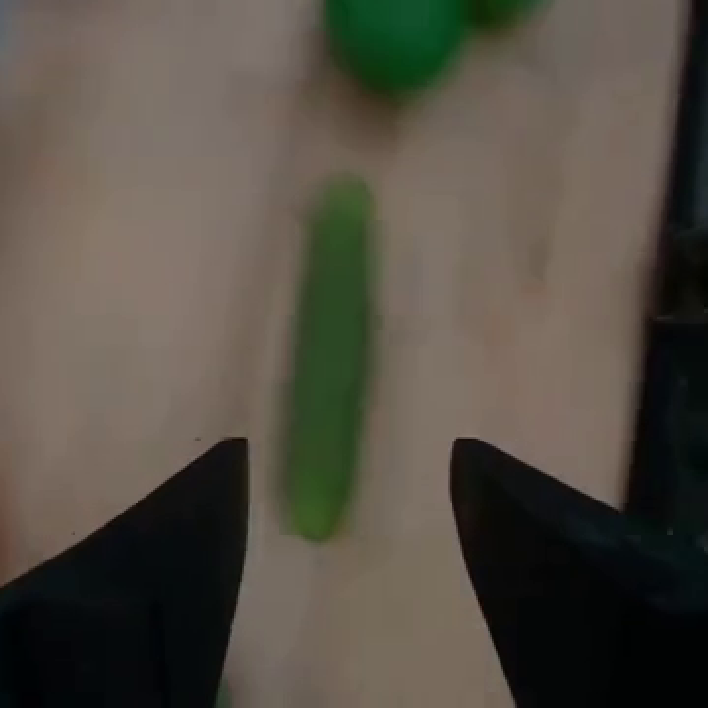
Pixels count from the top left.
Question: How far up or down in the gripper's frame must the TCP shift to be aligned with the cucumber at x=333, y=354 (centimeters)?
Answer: Go 4 cm down.

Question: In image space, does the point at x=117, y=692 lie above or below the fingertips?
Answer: The point at x=117, y=692 appears below the fingertips in the image.

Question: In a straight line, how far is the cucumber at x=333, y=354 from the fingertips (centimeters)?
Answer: I estimate 18 cm.

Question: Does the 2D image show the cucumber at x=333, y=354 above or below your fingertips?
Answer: The cucumber at x=333, y=354 appears above the fingertips in the 2D image.

